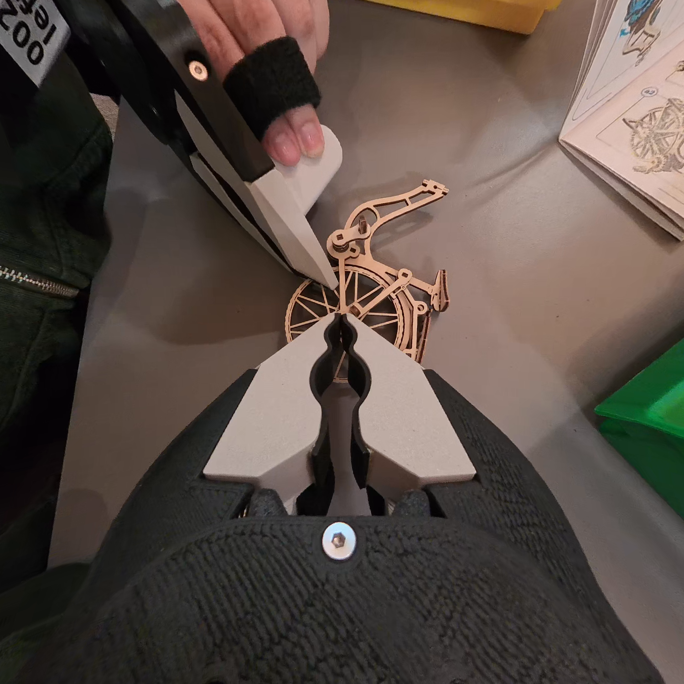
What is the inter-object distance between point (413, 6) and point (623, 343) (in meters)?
0.254

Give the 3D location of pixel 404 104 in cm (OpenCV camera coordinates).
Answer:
(4.2, -15.8, 19.1)

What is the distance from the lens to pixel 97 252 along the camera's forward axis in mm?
194

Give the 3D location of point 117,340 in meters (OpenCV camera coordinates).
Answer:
(-0.149, -0.001, 0.191)

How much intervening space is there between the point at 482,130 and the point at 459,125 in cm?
1.5

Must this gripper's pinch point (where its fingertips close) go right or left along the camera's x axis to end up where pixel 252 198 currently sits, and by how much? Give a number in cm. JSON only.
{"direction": "left", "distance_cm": 3.9}

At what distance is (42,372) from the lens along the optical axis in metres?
0.180

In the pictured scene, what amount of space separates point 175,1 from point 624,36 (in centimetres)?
19.8

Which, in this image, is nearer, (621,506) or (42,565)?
(621,506)

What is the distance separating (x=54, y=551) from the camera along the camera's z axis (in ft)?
0.569

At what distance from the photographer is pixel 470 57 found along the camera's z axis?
190mm

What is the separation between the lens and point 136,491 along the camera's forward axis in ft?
0.203

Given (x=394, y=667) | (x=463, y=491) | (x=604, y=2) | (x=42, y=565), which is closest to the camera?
(x=394, y=667)

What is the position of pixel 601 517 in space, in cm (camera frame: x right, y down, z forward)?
(12.9, 8.7, 14.2)

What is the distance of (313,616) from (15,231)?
218mm

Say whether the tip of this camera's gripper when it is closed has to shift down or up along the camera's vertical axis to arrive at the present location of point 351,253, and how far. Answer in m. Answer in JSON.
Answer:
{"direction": "up", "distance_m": 0.035}

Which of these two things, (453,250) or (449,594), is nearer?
(449,594)

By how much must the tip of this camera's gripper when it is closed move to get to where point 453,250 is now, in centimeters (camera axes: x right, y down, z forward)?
(6.7, -4.2, 1.9)

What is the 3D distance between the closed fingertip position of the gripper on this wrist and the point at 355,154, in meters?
0.117

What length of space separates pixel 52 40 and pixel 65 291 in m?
0.121

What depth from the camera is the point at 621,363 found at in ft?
0.498

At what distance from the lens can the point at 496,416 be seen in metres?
0.156

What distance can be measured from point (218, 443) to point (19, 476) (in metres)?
0.220

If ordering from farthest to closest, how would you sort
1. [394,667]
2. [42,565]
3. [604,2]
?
1. [42,565]
2. [604,2]
3. [394,667]

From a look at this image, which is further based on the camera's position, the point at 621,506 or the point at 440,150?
the point at 440,150

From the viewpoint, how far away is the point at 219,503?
0.060 metres

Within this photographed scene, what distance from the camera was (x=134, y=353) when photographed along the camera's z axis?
0.616ft
